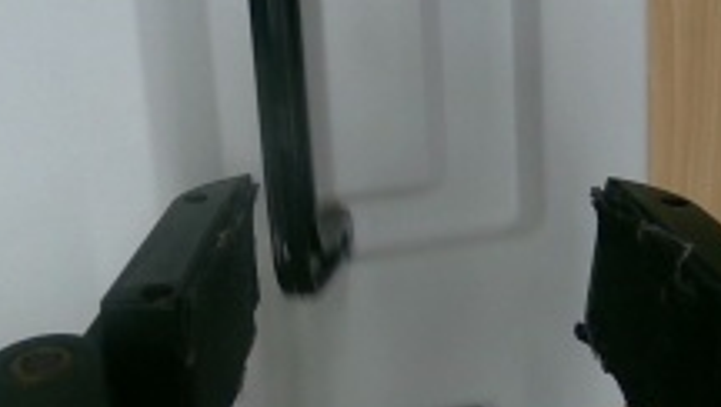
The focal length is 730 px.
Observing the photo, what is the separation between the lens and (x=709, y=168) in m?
0.380

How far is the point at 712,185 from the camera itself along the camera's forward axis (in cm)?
38.3

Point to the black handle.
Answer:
[275,55]

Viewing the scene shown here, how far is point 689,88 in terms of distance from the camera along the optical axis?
1.210 feet

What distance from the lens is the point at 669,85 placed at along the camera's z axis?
1.198 feet
